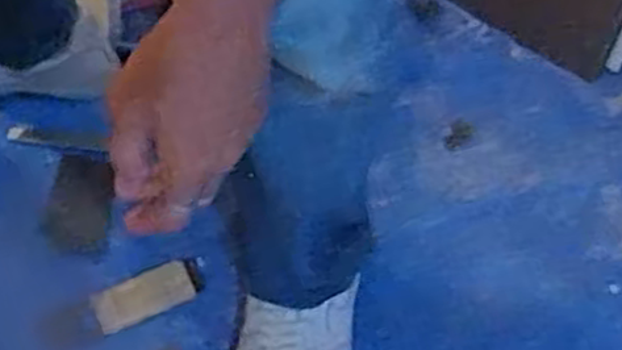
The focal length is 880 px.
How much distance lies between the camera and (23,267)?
0.920 m

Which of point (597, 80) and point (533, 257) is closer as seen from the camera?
point (533, 257)

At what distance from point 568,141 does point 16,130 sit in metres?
0.603

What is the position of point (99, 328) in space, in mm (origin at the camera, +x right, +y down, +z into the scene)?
(-219, 158, 898)

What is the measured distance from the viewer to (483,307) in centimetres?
88.5

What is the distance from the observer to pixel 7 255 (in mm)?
920

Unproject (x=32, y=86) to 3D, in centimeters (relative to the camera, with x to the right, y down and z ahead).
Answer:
(-31.0, -9.8, 97.7)

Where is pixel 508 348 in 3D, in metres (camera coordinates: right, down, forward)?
(0.192, 0.169, 0.858)

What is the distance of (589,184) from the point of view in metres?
0.930

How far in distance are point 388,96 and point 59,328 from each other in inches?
17.62

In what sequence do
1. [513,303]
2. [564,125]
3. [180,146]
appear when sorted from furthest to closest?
[564,125] → [513,303] → [180,146]

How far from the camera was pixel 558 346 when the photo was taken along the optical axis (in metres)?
0.858

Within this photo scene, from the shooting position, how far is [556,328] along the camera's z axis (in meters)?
0.868

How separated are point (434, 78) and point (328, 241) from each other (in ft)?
0.835

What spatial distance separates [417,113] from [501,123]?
0.094 m

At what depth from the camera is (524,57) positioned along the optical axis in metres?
1.039

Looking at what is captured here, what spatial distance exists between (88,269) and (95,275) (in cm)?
1.1

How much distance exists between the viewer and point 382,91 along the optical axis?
3.382ft

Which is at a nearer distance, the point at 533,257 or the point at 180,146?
the point at 180,146

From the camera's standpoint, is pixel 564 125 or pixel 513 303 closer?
pixel 513 303

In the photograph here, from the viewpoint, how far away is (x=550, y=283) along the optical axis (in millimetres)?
892

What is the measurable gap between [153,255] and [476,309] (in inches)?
13.37

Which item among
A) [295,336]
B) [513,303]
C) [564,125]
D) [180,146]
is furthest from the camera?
[564,125]
